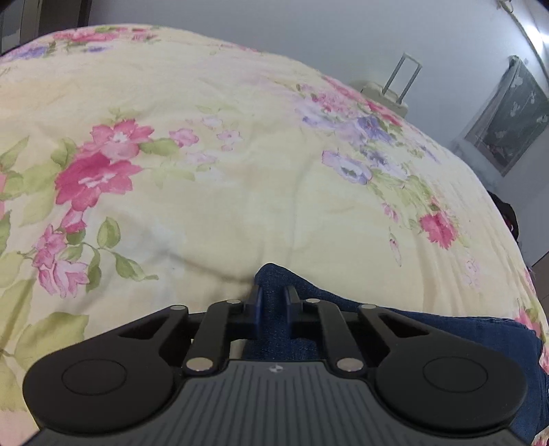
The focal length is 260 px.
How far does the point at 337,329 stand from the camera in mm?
79

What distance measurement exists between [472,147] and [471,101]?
475 millimetres

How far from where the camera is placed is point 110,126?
22.2cm

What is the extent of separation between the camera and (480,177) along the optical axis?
1983mm

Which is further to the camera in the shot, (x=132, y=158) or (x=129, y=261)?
(x=132, y=158)

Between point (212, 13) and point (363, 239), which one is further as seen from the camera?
point (212, 13)

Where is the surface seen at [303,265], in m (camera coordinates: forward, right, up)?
(0.209, 0.024, -0.029)

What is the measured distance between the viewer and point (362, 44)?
1.368 metres

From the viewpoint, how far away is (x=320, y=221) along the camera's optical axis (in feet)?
0.823

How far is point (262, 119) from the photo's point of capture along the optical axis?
34.1cm

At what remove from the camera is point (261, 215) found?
0.226m

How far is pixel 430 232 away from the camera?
320 mm

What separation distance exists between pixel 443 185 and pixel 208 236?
507 millimetres

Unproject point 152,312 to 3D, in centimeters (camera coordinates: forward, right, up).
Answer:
(14.4, -7.8, -5.3)

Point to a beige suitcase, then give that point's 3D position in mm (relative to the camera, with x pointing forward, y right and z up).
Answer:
(388, 96), at (1496, 797, 933)

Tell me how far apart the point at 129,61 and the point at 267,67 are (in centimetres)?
31.8

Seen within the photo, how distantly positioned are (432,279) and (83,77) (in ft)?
1.915

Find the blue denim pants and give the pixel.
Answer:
[446,329]

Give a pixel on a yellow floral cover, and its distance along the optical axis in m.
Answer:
[240,172], 0.250 m

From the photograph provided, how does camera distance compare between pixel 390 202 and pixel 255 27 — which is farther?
pixel 255 27
